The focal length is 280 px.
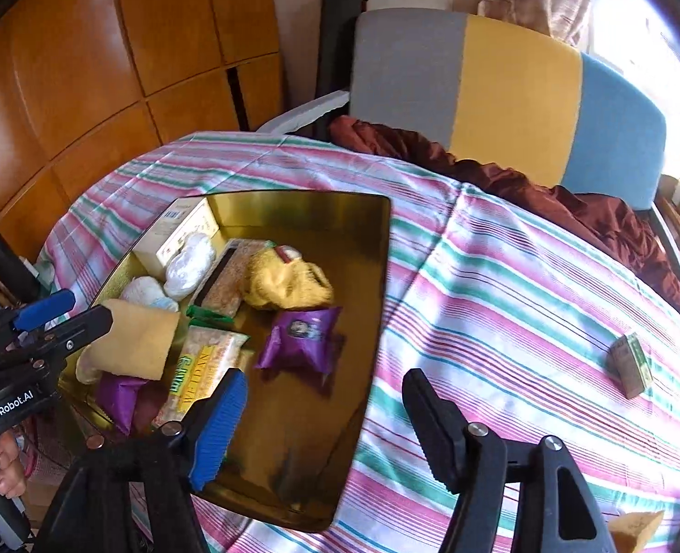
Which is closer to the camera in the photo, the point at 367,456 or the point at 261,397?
the point at 367,456

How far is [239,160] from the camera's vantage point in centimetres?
47.6

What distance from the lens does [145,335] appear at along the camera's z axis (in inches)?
6.85

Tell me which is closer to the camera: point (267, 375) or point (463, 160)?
point (267, 375)

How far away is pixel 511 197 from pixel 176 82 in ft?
3.51

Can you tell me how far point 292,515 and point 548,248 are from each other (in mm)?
394

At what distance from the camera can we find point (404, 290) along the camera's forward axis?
0.842 ft

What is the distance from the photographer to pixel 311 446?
0.17 meters

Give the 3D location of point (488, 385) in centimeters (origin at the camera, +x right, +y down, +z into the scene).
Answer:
(12.0, 8.4, 19.1)

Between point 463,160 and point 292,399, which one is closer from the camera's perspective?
point 292,399

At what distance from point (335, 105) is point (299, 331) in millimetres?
874

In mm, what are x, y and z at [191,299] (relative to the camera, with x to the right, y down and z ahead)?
(-139, 20, 238)

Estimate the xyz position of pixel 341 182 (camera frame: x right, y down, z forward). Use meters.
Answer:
(0.003, -0.134, 0.387)

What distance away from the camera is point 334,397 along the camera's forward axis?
0.20m

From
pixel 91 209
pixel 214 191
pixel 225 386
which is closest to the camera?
pixel 225 386

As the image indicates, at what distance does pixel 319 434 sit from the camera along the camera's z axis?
17.8cm

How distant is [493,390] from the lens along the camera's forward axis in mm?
188

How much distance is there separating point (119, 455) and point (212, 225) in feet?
1.02

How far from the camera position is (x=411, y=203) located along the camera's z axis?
0.35 meters

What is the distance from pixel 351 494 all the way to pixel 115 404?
7.81 inches

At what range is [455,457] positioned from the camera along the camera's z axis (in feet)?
0.21

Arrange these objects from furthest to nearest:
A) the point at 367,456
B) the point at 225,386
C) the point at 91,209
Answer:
the point at 91,209 > the point at 367,456 > the point at 225,386

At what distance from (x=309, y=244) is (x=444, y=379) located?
0.634ft
